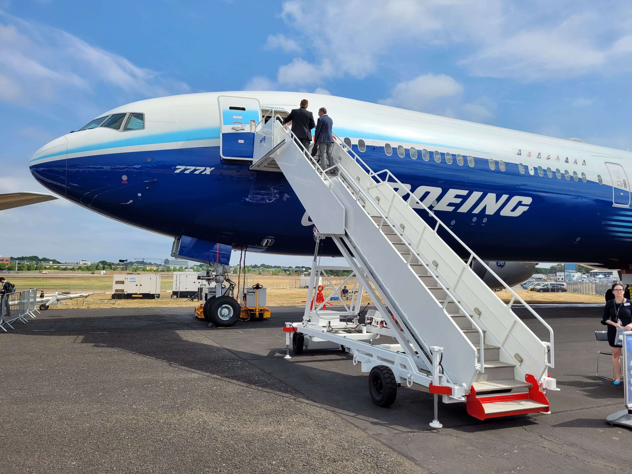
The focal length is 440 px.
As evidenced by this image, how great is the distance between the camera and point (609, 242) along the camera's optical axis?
1661 centimetres

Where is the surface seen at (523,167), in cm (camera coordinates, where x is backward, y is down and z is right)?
(-1399, -217, 654)

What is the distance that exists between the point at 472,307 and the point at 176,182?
7.52 metres

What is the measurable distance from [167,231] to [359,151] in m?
5.50

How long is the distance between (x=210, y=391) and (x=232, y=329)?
663cm

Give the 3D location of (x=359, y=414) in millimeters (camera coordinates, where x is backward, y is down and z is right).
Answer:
(-5461, 2185, 536)

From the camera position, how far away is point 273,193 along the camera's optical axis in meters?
11.4

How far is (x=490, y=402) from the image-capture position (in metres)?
5.16

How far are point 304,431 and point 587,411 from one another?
3901 millimetres

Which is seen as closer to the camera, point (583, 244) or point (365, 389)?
point (365, 389)

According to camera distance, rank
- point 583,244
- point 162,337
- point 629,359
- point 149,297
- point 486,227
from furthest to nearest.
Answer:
point 149,297 > point 583,244 > point 486,227 > point 162,337 > point 629,359

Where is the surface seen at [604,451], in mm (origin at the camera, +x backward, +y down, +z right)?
(-4523, 2178, 2938)

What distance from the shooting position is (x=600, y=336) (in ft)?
25.8

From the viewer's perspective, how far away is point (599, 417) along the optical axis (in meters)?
5.67

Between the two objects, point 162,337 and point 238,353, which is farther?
point 162,337

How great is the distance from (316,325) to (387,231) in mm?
2640

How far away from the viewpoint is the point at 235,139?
35.8 ft

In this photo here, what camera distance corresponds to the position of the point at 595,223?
15664 millimetres

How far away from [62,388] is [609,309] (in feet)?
28.2

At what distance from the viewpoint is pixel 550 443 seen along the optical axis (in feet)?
15.4

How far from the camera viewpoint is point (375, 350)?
251 inches

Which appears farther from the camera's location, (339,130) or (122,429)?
(339,130)

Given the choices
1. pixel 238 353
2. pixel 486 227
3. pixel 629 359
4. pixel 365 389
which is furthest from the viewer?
pixel 486 227
